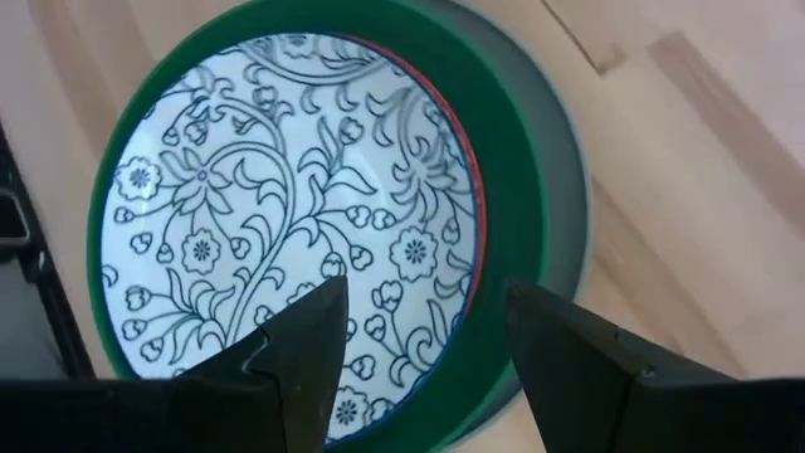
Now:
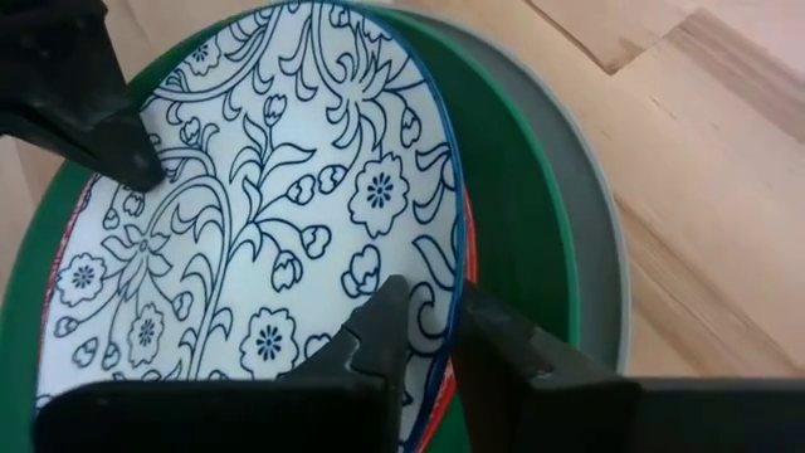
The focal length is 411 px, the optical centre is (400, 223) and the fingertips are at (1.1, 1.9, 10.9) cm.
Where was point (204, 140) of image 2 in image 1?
[277, 114]
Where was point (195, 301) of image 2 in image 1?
[252, 250]
